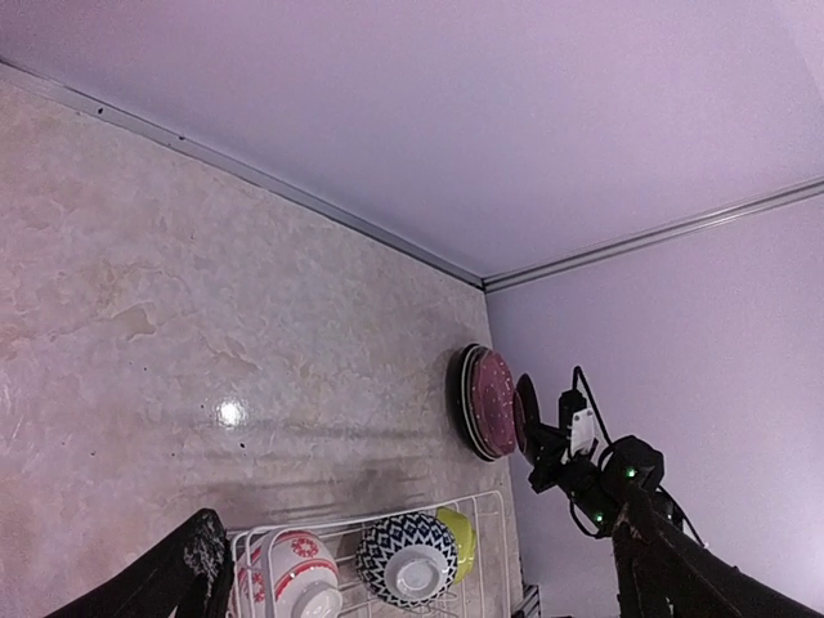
> I need to point straight at the black-and-white bowl at (407,552). How much left/right, how much up/down, in inches? No need to be exact. Answer in JSON. Use signs: + is left and down.
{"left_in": 0, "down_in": 13}
> How far is the black-and-white bowl at (407,552) in front of your fingers, counting only the gripper's forward direction, in inches? No need to be exact. Answer in JSON.
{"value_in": 8}
